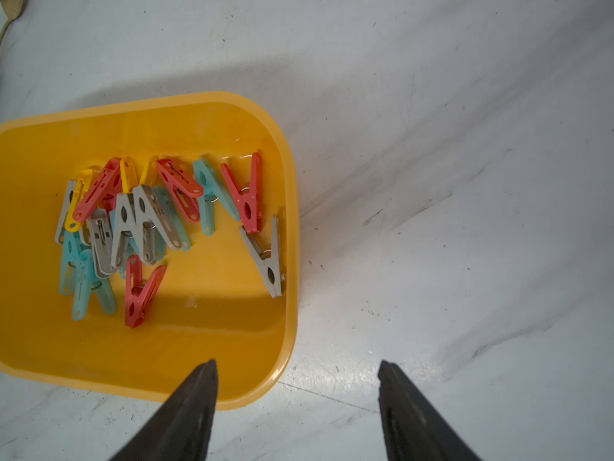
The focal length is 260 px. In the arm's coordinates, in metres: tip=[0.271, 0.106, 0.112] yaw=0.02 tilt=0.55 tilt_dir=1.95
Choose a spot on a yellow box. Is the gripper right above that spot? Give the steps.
Yellow box: at (18, 179)
Going straight down, the gripper lands at: (329, 309)
Error right in the image ≈ -0.238 m
Error up in the image ≈ 0.091 m
Image right, in the arm's axes = (cos(yaw), sin(yaw)) = (cos(0.02), sin(0.02)) = (1.000, 0.020)
Image up, in the arm's axes = (-sin(yaw), cos(yaw)) = (-0.020, 1.000)
Move = error right · image right + error up · image up = -0.238 · (1.000, 0.020) + 0.091 · (-0.020, 1.000) = (-0.240, 0.086) m
New position = tip + move = (0.271, 0.106) + (-0.240, 0.086) = (0.031, 0.192) m
Distance to move = √((-0.240)² + 0.086²) = 0.255 m
Lined up (within 0.02 m)? 0.255 ≥ 0.02, so no
